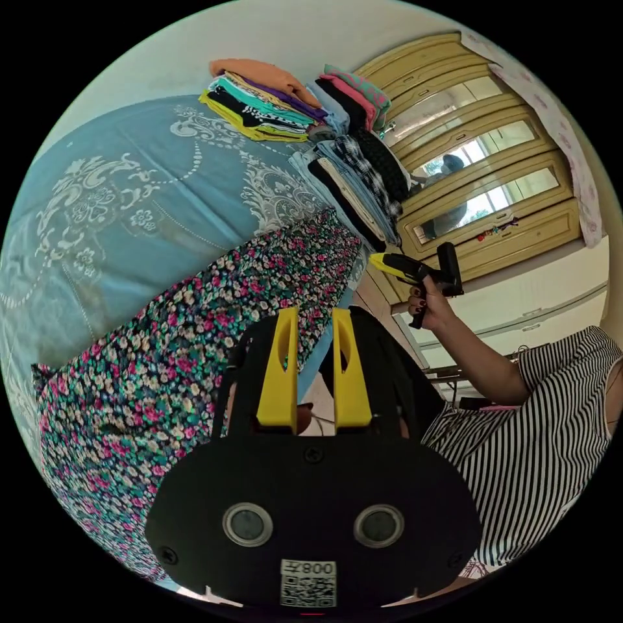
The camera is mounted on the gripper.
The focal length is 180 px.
The offset in depth of the spot at pixel 388,312 relative to the spot at pixel 336,258 is 53 inches.
distance from the spot at pixel 336,258 to the spot at pixel 264,277 is roughly 8 inches
The distance between the lens and the spot at pixel 249,285 is 10 inches.
Comparing the spot at pixel 333,469 and the spot at pixel 152,318, the more distant object is the spot at pixel 152,318.
